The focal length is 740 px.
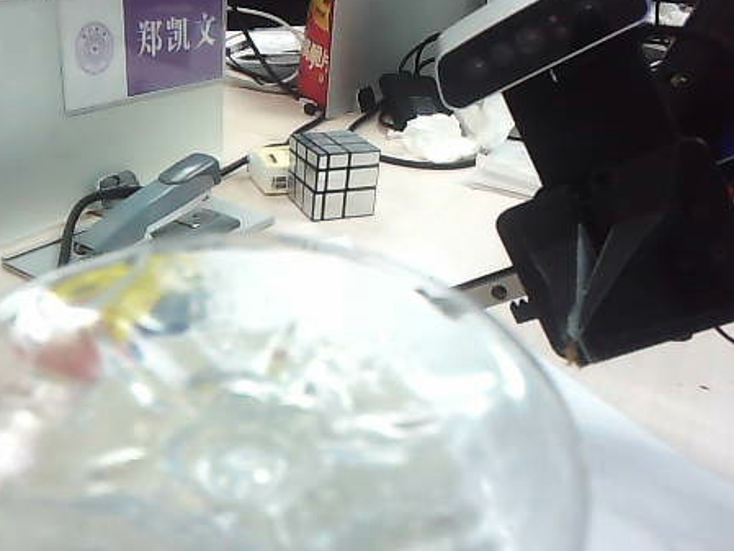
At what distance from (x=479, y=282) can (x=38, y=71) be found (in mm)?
345

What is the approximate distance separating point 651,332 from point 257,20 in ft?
2.785

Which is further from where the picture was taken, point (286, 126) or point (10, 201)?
point (286, 126)

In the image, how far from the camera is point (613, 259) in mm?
218

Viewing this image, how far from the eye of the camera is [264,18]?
0.956 meters

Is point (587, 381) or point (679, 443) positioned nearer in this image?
point (679, 443)

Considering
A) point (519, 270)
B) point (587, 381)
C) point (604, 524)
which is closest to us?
point (519, 270)

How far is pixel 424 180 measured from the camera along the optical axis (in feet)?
2.316

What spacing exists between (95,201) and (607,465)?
39.8 cm

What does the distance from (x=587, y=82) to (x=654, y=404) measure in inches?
9.03

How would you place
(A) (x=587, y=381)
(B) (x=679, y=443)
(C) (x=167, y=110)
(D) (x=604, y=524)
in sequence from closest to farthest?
(D) (x=604, y=524) < (B) (x=679, y=443) < (A) (x=587, y=381) < (C) (x=167, y=110)

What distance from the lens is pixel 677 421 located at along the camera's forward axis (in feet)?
1.334

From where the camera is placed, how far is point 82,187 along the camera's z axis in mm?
549

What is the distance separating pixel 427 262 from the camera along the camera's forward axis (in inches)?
21.55

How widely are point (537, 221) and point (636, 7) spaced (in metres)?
0.074

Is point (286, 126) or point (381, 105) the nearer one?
point (286, 126)

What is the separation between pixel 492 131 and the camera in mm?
786

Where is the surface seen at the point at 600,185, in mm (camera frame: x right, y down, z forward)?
(80, -31, 258)

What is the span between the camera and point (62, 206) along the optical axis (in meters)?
0.540

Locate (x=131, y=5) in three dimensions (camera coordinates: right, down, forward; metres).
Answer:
(-0.171, -0.196, 0.528)

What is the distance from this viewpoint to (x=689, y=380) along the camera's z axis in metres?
0.445

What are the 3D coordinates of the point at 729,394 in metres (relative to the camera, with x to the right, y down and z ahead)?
(0.205, 0.067, 0.435)
